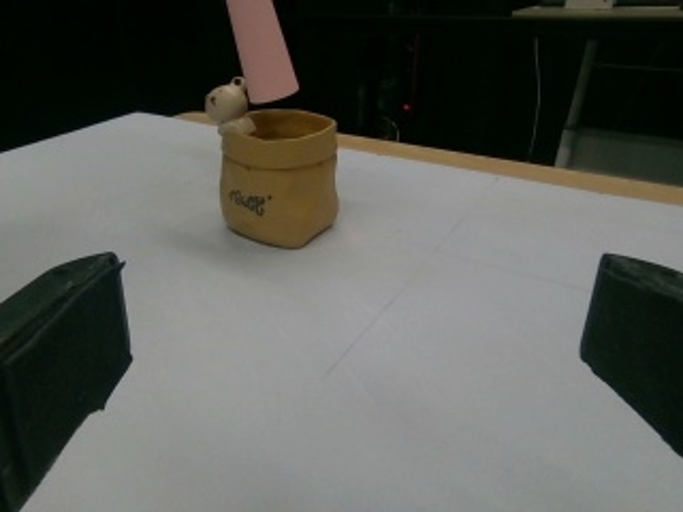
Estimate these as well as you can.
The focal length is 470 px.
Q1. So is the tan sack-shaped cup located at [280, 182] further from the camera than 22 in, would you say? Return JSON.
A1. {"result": false}

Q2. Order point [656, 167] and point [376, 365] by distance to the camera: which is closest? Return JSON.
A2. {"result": "point [376, 365]"}

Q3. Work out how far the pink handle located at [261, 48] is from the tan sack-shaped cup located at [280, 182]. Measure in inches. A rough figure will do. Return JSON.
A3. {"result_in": 3}

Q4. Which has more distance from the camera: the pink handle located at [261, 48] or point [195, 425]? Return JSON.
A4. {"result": "pink handle located at [261, 48]"}

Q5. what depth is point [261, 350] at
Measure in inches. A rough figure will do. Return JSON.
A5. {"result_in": 9}

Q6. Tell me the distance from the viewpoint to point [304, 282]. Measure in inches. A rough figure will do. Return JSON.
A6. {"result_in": 11}

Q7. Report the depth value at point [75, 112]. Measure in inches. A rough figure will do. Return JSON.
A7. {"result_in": 35}

